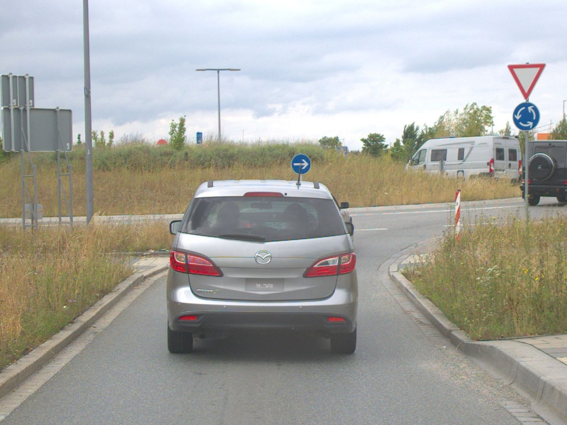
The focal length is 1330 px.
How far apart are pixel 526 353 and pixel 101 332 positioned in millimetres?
4935

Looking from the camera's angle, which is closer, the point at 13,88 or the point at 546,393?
the point at 546,393

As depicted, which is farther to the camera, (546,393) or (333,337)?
(333,337)

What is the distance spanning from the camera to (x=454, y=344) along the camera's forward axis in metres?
13.2

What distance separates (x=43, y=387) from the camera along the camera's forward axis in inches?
407

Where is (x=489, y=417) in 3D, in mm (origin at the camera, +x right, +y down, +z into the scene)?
(1405, 1386, 9060)

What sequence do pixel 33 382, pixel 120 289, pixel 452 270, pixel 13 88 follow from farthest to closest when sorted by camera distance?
1. pixel 13 88
2. pixel 120 289
3. pixel 452 270
4. pixel 33 382

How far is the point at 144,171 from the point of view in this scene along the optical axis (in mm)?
42383

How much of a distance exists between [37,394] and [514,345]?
434 cm

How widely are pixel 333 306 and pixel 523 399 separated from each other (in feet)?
7.30

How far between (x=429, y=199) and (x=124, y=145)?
12564 millimetres

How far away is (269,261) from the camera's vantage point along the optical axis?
37.4 ft

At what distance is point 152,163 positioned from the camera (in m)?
43.8

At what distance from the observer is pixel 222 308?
37.3 ft

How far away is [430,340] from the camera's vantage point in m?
13.6

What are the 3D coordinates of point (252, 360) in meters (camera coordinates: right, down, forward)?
(-0.27, 1.30, 11.70)

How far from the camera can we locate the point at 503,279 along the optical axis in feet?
46.2

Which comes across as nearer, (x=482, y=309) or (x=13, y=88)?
(x=482, y=309)

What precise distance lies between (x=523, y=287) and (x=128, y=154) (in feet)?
103

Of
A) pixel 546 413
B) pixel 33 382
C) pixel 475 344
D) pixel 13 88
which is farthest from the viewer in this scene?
pixel 13 88

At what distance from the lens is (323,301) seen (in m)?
11.4

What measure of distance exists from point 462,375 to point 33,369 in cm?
349

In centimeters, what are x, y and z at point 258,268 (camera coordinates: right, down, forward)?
(-22, 48, 1139)
